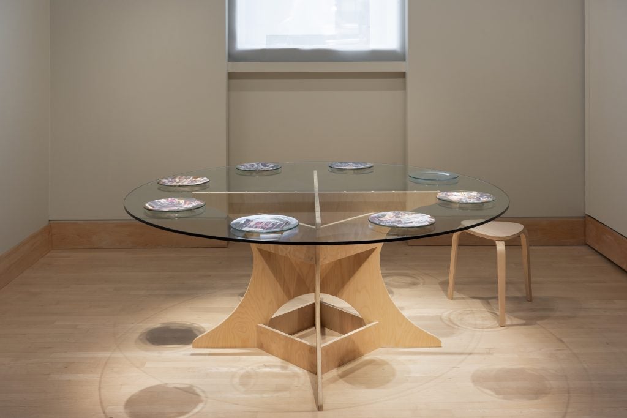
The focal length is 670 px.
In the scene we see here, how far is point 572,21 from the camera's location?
4641 mm

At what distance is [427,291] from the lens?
377 centimetres

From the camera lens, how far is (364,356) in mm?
2906

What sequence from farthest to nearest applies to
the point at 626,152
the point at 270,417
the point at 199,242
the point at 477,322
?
the point at 199,242
the point at 626,152
the point at 477,322
the point at 270,417

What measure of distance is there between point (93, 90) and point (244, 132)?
1.09 meters

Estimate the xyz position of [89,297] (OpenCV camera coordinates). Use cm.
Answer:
(-123, 49, 368)

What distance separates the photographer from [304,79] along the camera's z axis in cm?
483

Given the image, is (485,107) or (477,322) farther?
(485,107)

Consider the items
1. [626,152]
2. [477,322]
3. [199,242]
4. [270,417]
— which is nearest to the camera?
[270,417]

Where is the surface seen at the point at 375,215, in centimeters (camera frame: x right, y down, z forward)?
(21, 2, 227)

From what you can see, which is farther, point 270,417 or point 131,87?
point 131,87

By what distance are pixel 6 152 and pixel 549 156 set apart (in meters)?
3.60

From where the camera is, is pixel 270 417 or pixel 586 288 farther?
pixel 586 288

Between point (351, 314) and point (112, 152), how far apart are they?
2455 mm

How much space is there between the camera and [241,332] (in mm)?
3000

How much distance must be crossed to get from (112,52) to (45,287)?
1.74 metres

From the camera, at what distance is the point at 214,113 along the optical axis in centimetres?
471

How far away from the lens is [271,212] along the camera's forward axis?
240 cm

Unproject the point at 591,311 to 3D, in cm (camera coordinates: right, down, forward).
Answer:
(142, 53, 342)

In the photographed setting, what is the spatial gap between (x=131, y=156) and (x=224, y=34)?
1.08m

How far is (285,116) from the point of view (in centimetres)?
487

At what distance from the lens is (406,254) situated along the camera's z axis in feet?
15.1

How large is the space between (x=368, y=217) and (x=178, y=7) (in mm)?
2951
